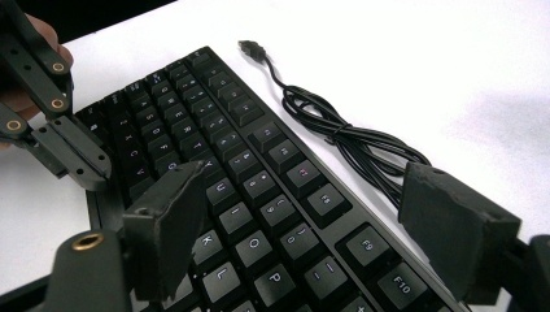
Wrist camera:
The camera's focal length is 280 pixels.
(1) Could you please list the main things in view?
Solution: Keyboard, cable, gripper parts, white surface
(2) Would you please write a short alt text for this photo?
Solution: A black keyboard and its cable lie on a white surface, seen between dark gripper jaws.
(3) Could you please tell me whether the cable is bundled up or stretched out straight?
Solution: Most of the cable is bundled up in loops, with its plug end sticking out.
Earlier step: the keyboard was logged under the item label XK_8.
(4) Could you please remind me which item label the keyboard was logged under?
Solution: The keyboard was logged under the item label XK_8.
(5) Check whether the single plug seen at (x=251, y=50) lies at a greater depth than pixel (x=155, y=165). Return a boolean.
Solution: True
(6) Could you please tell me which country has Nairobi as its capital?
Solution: Kenya
